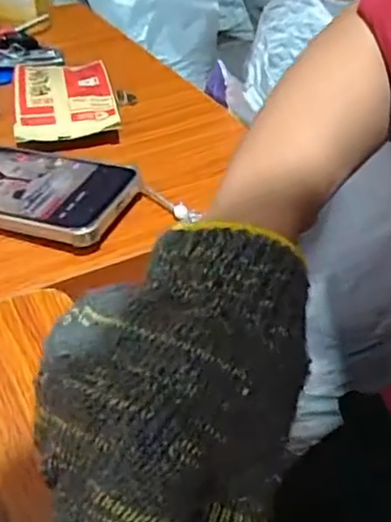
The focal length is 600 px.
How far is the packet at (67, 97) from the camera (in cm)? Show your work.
Edge pixels: (14, 103), (117, 103)
Physical size ≈ 8.9 cm
Size in the image = 117 − 14 = 103 px
Distance from the camera = focal length × physical size ÷ size in the image = 600 × 8.9 ÷ 103 = 51.8 cm
